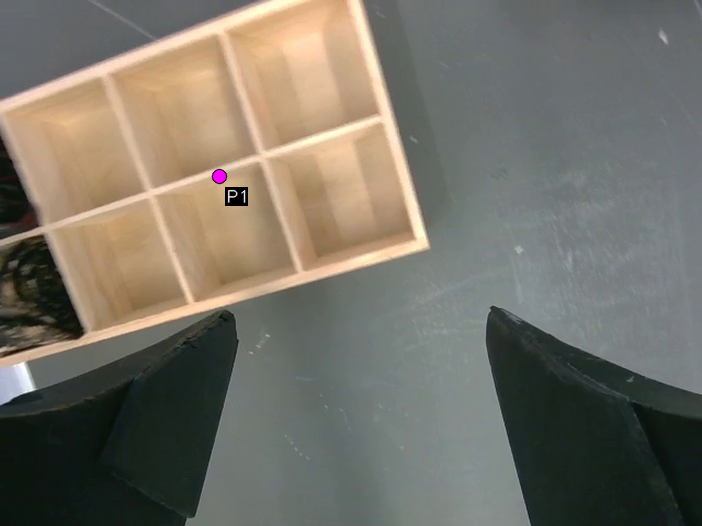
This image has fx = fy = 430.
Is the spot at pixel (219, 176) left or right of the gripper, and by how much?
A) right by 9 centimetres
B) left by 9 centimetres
B)
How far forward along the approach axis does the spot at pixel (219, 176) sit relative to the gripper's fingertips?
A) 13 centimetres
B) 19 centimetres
A)
